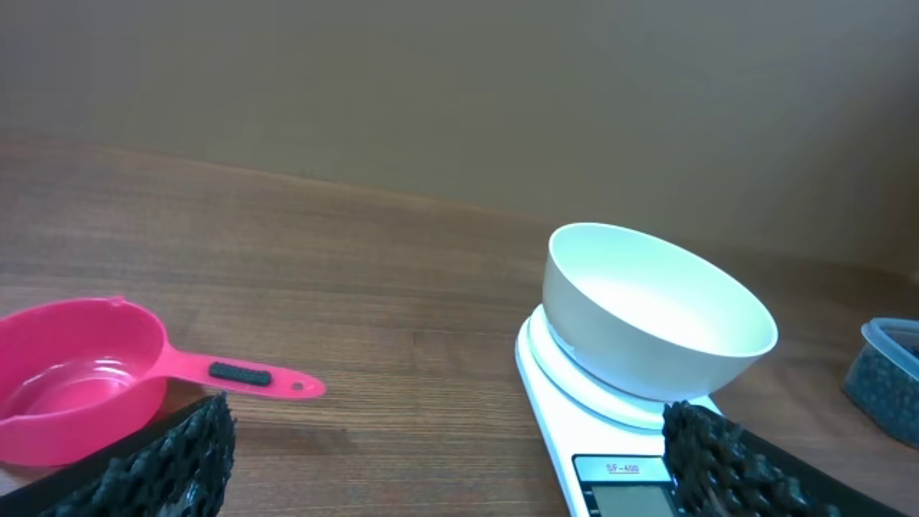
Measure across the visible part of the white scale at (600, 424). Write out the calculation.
Physical size: about 7.3 cm
Opposite edges: (543, 434), (642, 398)
Apparent size = sqrt((642 - 543)^2 + (434 - 398)^2) = 105 px
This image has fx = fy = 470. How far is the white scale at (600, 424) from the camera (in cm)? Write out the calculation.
Distance from the camera = focal length * physical size / apparent size = 470 * 7.3 / 105 = 32.7 cm
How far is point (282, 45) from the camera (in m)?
0.51
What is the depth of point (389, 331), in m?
0.38
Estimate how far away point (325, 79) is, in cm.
54.0
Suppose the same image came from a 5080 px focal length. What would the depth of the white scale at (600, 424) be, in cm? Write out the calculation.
Distance from the camera = focal length * physical size / apparent size = 5080 * 7.3 / 105 = 353.2 cm
